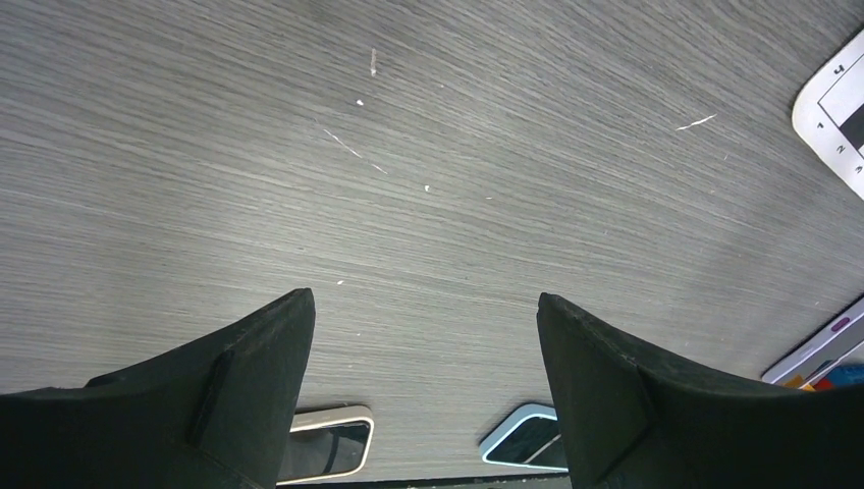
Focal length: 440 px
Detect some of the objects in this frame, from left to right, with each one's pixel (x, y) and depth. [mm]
- white electronic device: [334, 442], 318 mm
- white electronic device: [818, 356], 470 mm
- white electronic device: [827, 115], 271 mm

